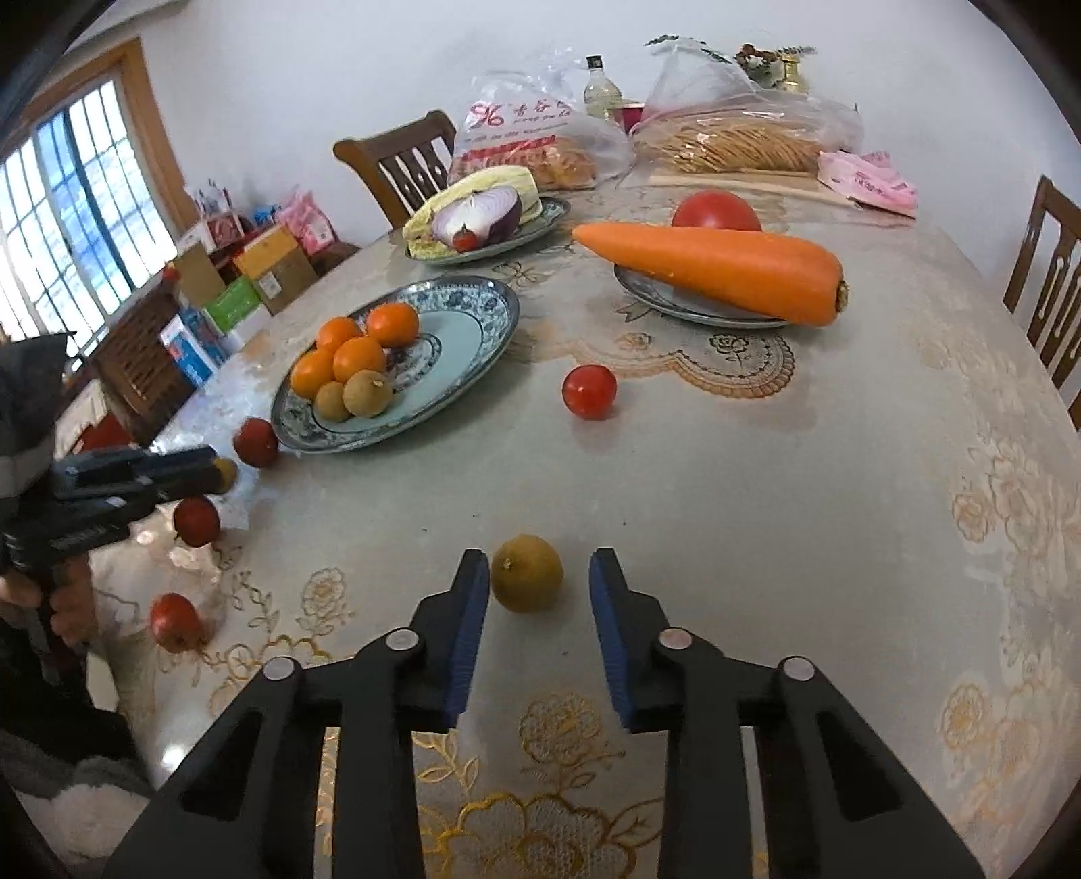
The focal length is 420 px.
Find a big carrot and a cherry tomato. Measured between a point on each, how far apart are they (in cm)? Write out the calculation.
Big carrot: pixel (709, 272), depth ~ 18.6 cm
Cherry tomato: pixel (590, 391), depth ~ 17.8 cm
Difference across the image ~ 9.2 cm
Depth difference = 18.6 - 17.8 = 0.8 cm
Distance = sqrt(difference across the image**2 + depth difference**2) = sqrt(9.2**2 + 0.8**2) = 9.2 cm
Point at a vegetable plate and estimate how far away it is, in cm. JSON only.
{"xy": [525, 234], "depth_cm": 33.3}
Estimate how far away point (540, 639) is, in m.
0.130
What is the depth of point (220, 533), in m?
0.197
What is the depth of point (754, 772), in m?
0.081
